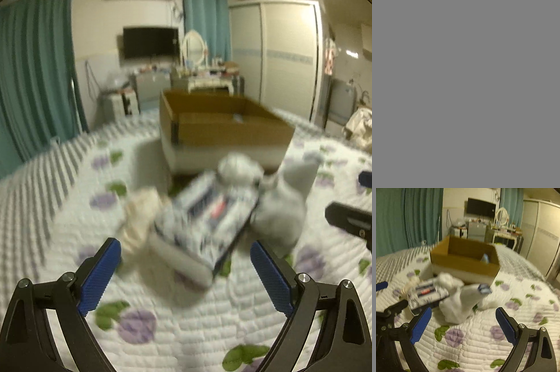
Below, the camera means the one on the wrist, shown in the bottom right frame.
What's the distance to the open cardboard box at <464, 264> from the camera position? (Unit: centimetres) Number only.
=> 24.4
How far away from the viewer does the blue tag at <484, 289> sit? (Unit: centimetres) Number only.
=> 17.6
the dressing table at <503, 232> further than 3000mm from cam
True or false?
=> false
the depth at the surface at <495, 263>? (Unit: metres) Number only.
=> 0.300
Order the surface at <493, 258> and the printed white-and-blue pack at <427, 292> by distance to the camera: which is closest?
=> printed white-and-blue pack at <427, 292>
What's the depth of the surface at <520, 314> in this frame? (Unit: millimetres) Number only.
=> 214
